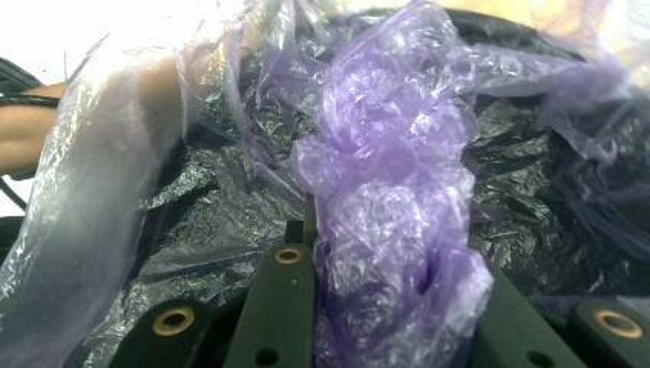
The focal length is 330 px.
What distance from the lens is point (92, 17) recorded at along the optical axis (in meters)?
1.348

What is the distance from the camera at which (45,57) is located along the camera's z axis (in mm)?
1324

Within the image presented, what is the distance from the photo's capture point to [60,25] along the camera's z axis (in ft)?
4.432
